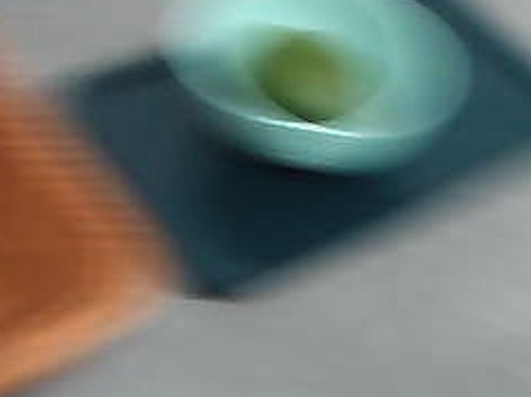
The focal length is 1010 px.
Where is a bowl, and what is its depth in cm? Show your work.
Pixel: (224, 21)
Edge pixels: (161, 47), (465, 95)
Size in pixels = sqrt((465 - 161)**2 + (95 - 47)**2) = 308 px
Actual size ~ 17.6 cm
Distance from the camera = focal length * actual size / size in pixels = 1010 * 17.6 / 308 = 57.7 cm
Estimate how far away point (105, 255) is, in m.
0.409
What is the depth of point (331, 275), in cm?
49.3
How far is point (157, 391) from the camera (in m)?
0.441
